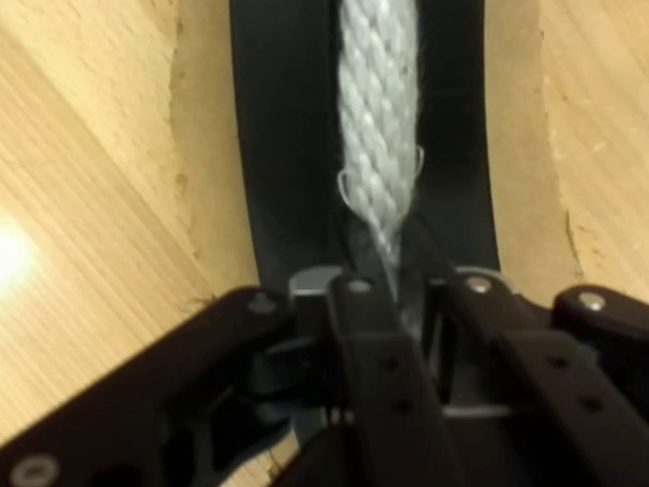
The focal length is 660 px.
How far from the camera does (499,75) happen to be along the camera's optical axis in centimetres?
17.7

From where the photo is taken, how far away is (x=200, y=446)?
102mm

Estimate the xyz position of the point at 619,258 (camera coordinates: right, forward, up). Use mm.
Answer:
(108, 252, -5)

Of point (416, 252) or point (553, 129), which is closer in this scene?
point (416, 252)

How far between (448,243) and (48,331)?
0.523 feet

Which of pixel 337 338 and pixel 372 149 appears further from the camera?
pixel 372 149

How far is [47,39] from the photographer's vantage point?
0.734 feet

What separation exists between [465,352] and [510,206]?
75 mm

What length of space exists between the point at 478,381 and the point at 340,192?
0.064m

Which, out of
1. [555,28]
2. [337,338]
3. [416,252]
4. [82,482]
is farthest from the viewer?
[555,28]

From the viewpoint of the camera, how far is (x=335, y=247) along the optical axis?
168 millimetres

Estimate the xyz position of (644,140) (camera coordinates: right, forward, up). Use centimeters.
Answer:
(11.3, 24.4, 3.7)

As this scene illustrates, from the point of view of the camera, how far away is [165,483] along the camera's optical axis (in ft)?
0.283

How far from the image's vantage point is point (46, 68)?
226mm

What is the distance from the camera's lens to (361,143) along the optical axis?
0.152 m

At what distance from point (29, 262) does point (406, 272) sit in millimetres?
155

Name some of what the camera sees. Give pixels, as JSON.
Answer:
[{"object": "whitish rope", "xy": [380, 81]}]

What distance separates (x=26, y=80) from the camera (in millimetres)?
226
